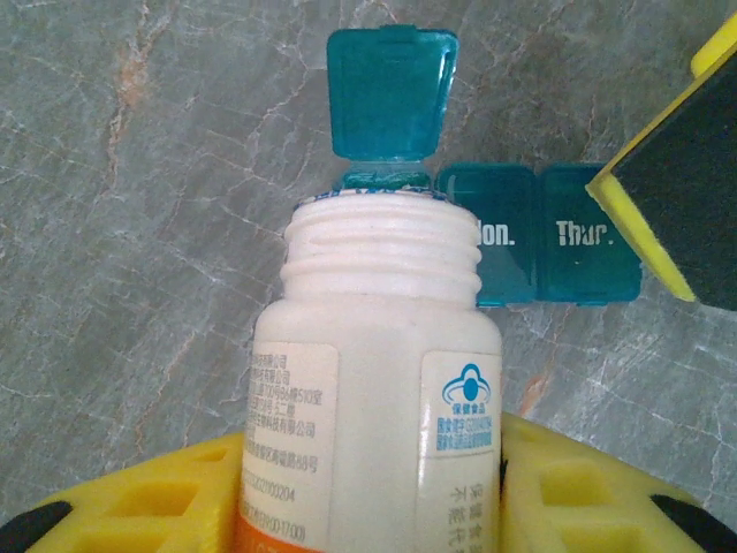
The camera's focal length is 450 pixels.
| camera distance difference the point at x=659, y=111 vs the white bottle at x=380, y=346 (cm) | 9.0 |
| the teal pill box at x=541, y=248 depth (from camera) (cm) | 12.6 |
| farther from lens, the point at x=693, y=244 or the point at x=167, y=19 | point at x=167, y=19 |
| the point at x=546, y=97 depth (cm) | 15.2 |
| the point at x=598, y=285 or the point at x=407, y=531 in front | point at x=407, y=531 |
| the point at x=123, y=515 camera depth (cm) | 6.3 |
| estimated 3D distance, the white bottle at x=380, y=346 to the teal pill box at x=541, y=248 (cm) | 8.2 |
